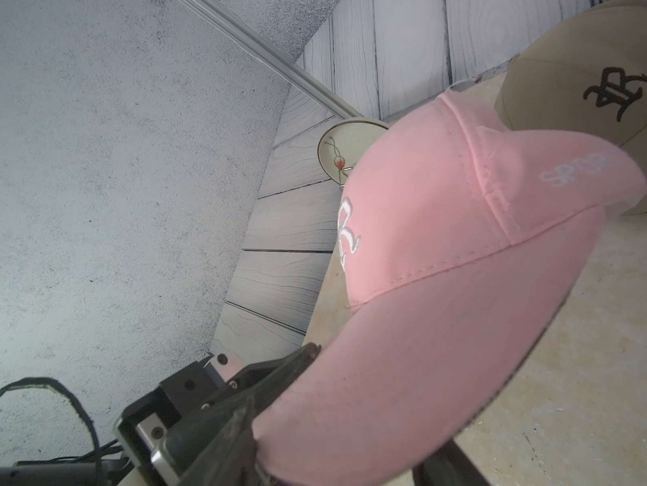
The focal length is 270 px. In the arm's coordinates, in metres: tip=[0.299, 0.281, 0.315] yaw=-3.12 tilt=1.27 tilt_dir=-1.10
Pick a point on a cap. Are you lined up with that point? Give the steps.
Cap: at (475, 208)
Where the gripper would land if lowered vertically: (603, 438)
Error right in the image ≈ 0.057 m (measured parallel to the ground, though from here the point appears left of the landing spot)
Error up in the image ≈ 0.058 m
Image right, in the arm's axes = (cos(yaw), sin(yaw)) = (cos(-3.12), sin(-3.12)) = (-1.000, -0.022)
Image up, in the arm's axes = (-sin(yaw), cos(yaw)) = (0.022, -1.000)
Move = error right × image right + error up × image up = 0.057 × (-1.000, -0.022) + 0.058 × (0.022, -1.000) = (-0.056, -0.059) m
Target = tip + move = (0.299, 0.281) + (-0.056, -0.059) = (0.243, 0.222) m
Distance to move = √((-0.056)² + (-0.059)²) = 0.081 m
Lined up (within 0.02 m)? 0.081 ≥ 0.02, so no
